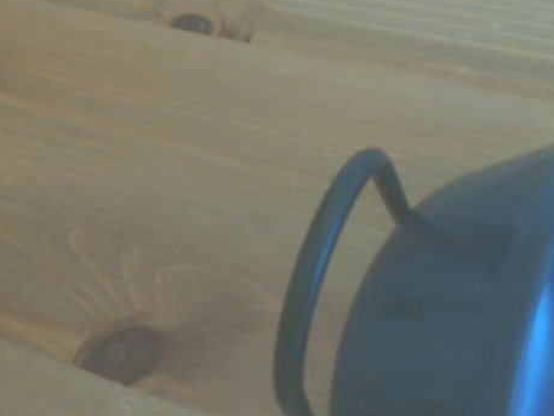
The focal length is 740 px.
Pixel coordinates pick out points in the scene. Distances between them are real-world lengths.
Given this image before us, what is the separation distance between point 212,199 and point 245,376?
65mm

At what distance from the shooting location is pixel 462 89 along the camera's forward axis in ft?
0.867

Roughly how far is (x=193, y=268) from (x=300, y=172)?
0.051 meters

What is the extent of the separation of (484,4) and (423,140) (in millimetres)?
61

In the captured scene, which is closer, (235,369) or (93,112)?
(235,369)

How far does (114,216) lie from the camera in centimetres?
27.5

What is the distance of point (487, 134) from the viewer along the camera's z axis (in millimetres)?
256

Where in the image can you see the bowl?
(483,355)

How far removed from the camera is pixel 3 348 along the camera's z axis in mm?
263

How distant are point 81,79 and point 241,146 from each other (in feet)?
0.255

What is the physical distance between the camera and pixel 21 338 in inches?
10.36

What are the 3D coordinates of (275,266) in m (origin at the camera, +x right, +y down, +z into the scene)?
(0.000, 0.020, 0.253)

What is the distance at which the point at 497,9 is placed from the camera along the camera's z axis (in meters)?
0.274

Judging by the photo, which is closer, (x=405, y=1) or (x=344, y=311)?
(x=344, y=311)

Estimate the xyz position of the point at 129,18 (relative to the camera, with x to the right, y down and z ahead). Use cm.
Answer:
(-6.2, -7.9, 31.1)

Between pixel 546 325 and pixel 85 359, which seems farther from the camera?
pixel 85 359

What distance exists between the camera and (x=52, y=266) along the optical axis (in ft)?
0.892

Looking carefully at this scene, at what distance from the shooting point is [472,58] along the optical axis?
26.8 centimetres

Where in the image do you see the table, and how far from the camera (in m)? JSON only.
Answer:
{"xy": [142, 75], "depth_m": 0.298}

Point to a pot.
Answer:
(310, 283)
